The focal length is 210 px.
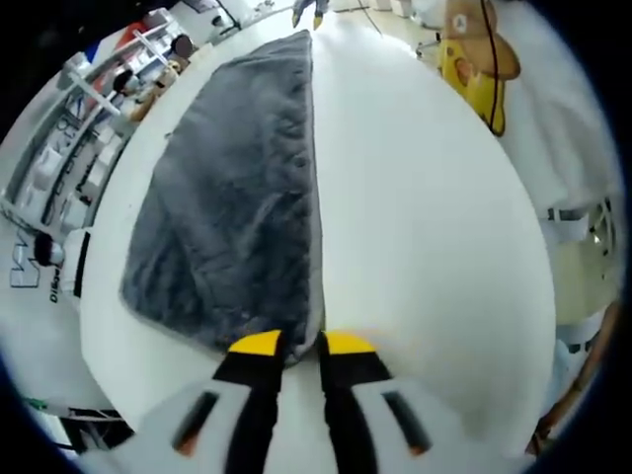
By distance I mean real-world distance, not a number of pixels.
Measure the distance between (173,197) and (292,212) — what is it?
0.565 feet

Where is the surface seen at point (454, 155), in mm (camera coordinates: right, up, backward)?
(121, 68, -133)

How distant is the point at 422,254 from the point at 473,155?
105 millimetres

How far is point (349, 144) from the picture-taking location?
0.568 ft

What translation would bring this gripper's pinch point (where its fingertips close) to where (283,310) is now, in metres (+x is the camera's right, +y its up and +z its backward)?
(-0.015, 0.000, -0.013)

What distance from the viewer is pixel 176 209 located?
0.680 feet

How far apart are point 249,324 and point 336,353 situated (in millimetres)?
81

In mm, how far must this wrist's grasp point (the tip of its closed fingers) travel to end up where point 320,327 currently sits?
13

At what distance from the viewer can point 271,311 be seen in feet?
0.458

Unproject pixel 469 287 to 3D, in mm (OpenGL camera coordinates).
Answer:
(103, -33, -102)

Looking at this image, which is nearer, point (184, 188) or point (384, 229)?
point (384, 229)

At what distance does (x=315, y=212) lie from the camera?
6.19 inches

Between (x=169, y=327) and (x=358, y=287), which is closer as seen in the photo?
(x=358, y=287)

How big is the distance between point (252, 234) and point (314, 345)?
0.315 ft

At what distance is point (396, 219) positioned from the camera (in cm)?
13.6

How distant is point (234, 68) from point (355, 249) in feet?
1.738

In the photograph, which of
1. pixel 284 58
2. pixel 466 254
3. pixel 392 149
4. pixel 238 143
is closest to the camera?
pixel 466 254

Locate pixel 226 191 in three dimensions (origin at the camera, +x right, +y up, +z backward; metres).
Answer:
(-0.081, 0.045, -0.189)

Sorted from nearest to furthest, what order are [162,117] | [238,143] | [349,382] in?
[349,382] → [238,143] → [162,117]

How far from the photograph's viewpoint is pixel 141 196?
12.54 inches

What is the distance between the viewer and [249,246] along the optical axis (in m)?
0.160

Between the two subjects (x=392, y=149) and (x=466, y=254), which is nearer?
(x=466, y=254)

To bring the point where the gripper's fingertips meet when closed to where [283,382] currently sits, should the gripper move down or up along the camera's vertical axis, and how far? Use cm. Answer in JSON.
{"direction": "down", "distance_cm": 5.4}

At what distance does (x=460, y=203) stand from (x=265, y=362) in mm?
157

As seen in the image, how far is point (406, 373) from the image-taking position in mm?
98

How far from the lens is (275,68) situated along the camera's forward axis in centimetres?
27.8

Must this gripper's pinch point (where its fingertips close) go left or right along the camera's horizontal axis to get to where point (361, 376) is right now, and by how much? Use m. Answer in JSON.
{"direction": "right", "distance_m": 0.023}
